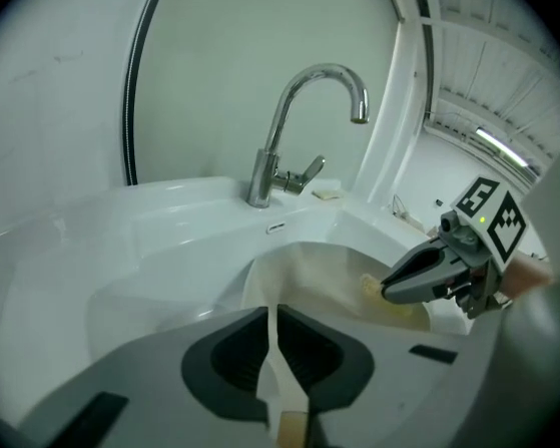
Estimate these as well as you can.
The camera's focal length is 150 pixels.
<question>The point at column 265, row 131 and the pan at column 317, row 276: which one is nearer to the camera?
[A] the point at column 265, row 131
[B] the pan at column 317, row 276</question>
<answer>[B]</answer>
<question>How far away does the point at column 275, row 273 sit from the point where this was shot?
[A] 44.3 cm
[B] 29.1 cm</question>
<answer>[B]</answer>
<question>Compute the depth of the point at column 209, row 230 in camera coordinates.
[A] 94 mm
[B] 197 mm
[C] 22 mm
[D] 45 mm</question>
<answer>[B]</answer>
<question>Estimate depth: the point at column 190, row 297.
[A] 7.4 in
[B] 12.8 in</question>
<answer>[A]</answer>
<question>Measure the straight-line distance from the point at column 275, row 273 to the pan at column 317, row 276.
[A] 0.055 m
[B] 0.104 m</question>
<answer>[B]</answer>
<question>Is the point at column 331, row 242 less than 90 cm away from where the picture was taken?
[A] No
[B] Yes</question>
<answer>[B]</answer>
